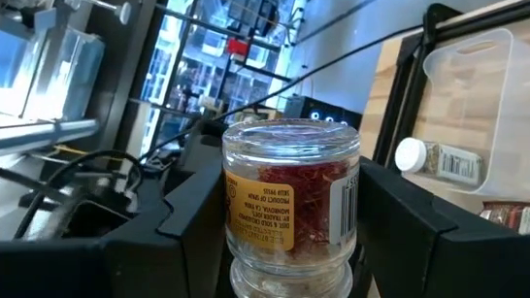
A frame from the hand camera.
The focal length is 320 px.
The left/right gap between the gripper fingers and the spice jar at pixel (442, 161) measures 21.5 centimeters right.
Along the gripper's pointing direction, the spice jar at pixel (442, 161) lies ahead of the fingertips by 26.1 centimeters.
